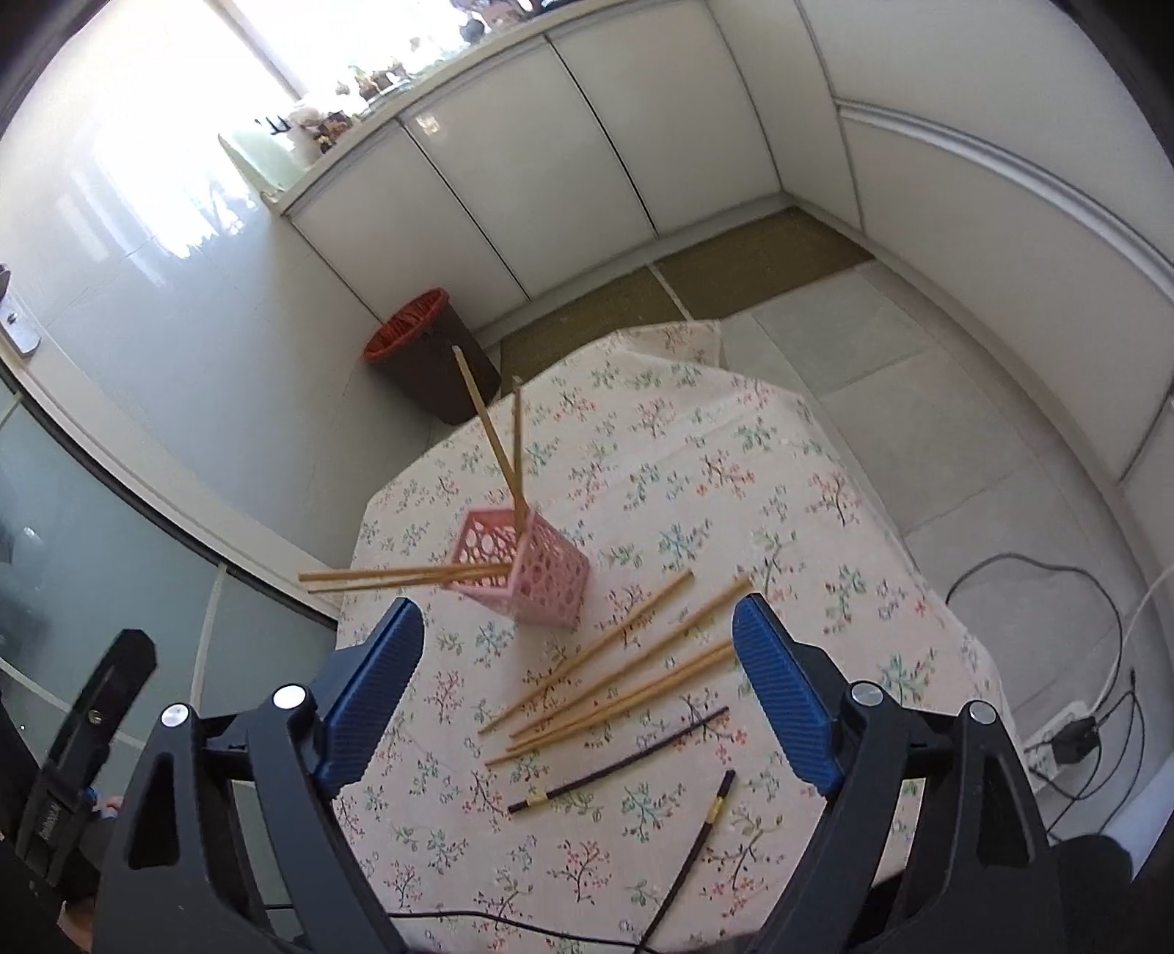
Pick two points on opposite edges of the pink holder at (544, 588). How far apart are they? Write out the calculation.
Actual size ≈ 12.0 cm
Edges: (454, 544), (585, 581)
Size in the image = √((585 - 454)² + (581 - 544)²) = 136 px
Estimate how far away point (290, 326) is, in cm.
82.0
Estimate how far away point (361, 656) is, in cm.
8.5
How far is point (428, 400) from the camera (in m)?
1.103
